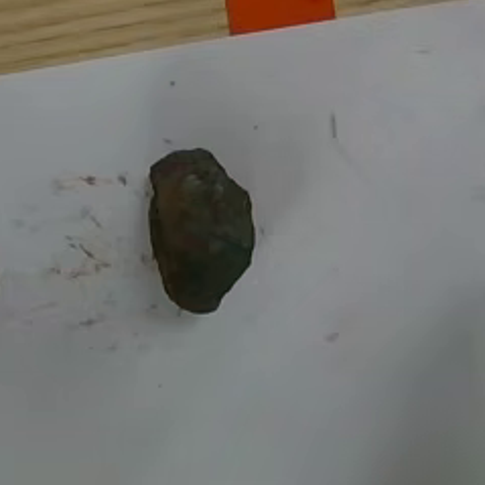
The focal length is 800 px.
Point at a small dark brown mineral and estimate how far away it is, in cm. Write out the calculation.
Position in the image: (201, 216)
Endpoints: (191, 151), (212, 310)
Size in the image = sqrt((212 - 191)^2 + (310 - 151)^2) = 160 px
Real size: about 3.1 cm
Distance from the camera = focal length * real size / size in the image = 800 * 3.1 / 160 = 15.5 cm
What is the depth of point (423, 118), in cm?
16.2
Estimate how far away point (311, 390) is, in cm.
17.5
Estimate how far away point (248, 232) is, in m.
0.152
